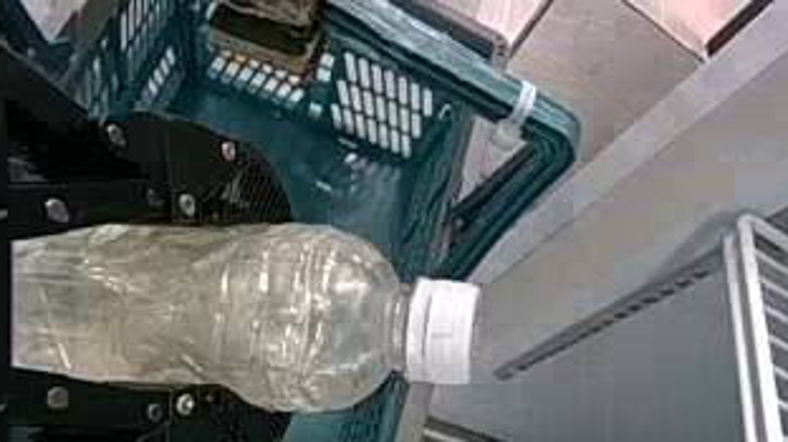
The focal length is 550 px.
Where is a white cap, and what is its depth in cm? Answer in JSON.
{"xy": [445, 332], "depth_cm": 14.4}
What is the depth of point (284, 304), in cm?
13.9
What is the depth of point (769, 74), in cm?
23.5
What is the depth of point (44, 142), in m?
0.107
